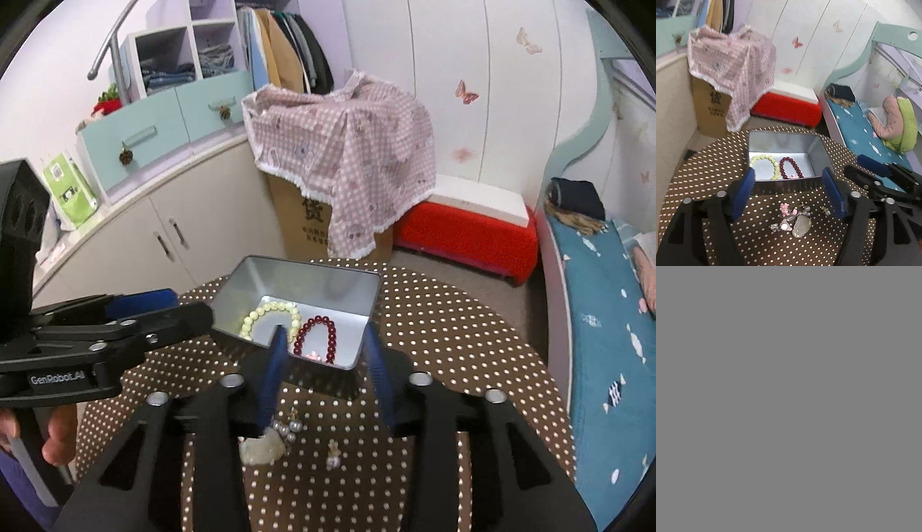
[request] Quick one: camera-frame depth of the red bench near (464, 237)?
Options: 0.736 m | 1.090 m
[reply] 1.090 m
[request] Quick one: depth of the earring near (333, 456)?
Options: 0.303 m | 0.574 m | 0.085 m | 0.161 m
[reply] 0.161 m
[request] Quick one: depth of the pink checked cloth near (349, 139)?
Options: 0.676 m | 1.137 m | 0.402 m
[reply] 0.676 m
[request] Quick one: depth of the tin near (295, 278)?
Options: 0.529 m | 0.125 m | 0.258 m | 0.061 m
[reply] 0.258 m
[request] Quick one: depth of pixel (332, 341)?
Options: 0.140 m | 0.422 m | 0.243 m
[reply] 0.243 m
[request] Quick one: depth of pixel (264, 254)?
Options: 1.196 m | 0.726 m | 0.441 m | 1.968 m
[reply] 1.196 m
